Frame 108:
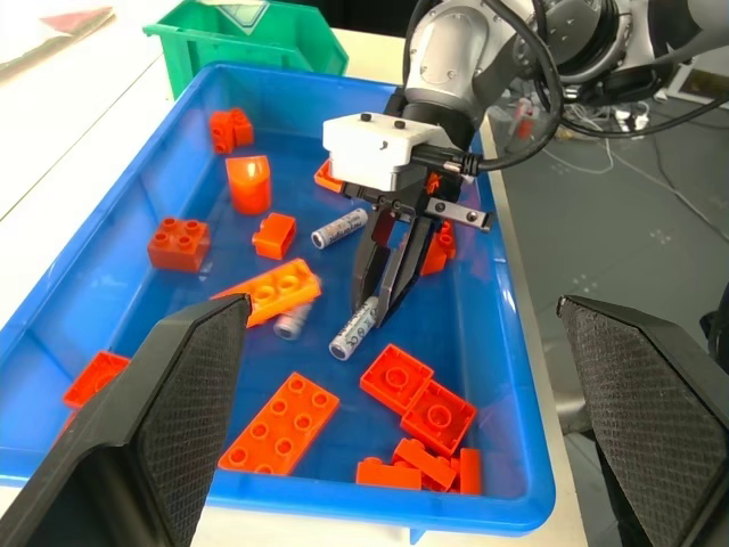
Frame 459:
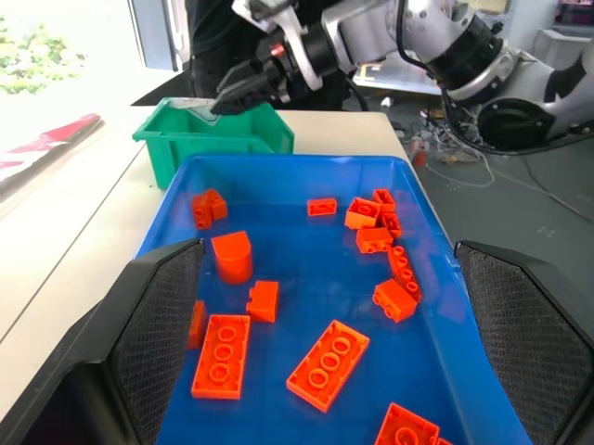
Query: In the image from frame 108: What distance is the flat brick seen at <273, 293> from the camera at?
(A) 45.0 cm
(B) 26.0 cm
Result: B
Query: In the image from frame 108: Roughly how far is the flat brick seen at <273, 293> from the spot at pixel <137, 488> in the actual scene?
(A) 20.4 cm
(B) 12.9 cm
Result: A
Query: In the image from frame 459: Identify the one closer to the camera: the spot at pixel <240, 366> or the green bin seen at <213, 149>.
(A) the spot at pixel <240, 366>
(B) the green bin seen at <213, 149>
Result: A
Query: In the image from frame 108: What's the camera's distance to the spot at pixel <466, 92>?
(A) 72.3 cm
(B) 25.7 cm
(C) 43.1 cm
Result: B
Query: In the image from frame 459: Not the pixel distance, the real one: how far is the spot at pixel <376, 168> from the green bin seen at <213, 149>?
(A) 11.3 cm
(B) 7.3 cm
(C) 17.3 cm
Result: C
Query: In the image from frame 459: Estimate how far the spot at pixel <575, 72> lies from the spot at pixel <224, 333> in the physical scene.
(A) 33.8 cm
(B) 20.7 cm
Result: A
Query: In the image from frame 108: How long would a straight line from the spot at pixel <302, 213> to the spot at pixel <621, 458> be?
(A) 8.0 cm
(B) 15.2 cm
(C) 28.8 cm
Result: C
